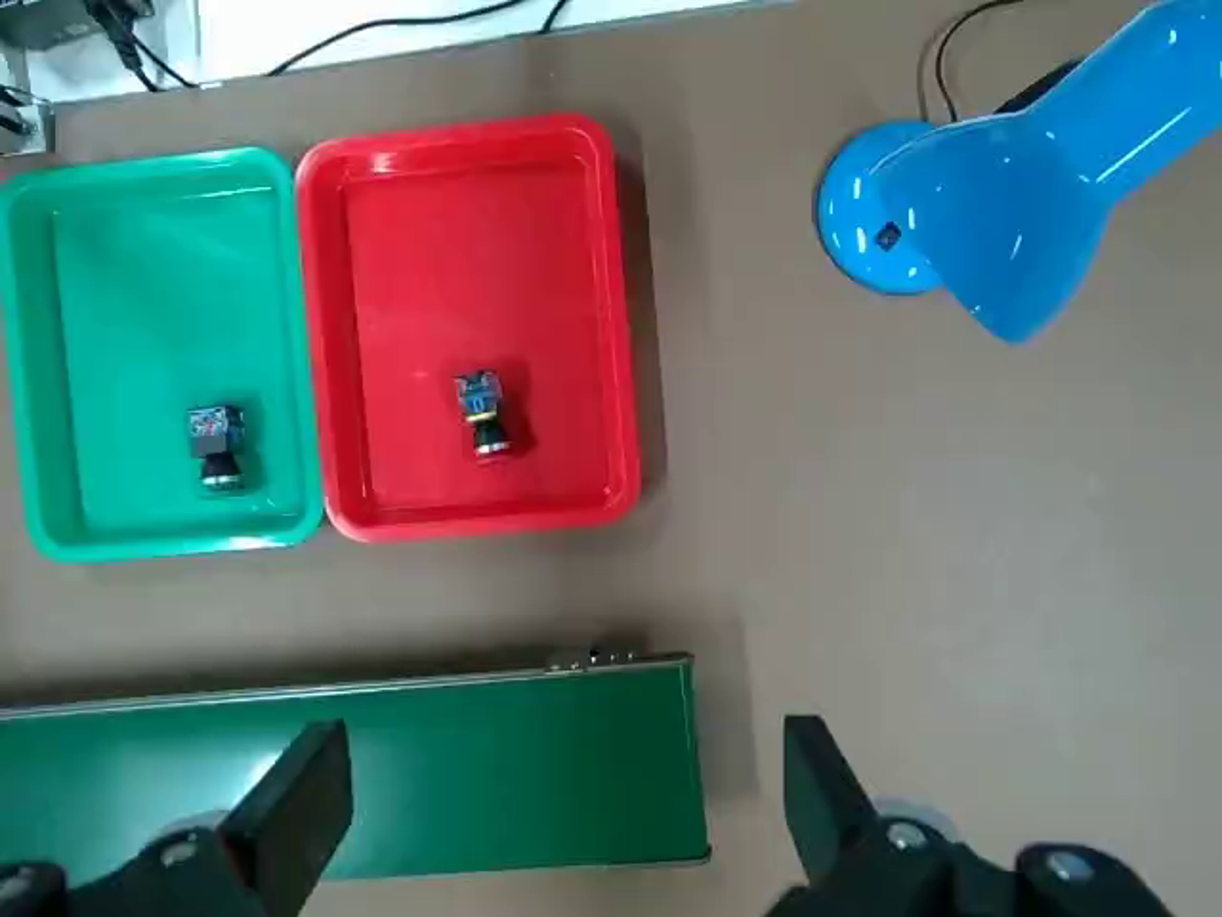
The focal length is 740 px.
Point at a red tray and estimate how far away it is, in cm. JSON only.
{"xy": [461, 247], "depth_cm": 62.5}
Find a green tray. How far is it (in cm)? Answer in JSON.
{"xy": [149, 276], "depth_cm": 64.2}
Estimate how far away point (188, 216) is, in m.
0.638
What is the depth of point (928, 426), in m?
0.611
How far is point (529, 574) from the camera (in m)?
0.634
